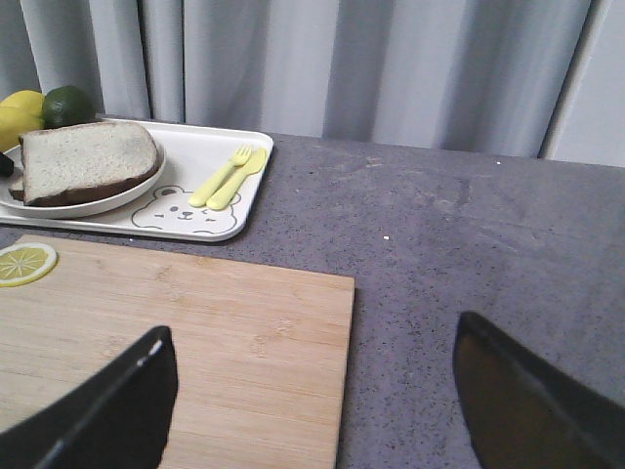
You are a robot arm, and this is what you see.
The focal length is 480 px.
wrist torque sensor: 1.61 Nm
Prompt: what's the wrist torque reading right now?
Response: the wrist torque reads 1.61 Nm.

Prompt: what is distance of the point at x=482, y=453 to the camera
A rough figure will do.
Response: 101 millimeters.

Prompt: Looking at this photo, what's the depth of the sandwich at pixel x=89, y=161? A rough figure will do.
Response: 531 millimeters.

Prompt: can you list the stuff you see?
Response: there's a wooden board, a lemon slice, a white tray, a yellow fork and another yellow utensil, a plate with bread, some yellow and dark green fruit, and a grey curtain.

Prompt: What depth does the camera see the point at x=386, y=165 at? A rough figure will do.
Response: 677 millimeters.

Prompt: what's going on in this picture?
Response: a gripper's view of a dark speckled table with a wooden board at the front and a white tray behind it, next to a plate of bread and some fruit.

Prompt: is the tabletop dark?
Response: yes, the tabletop is a dark speckled grey.

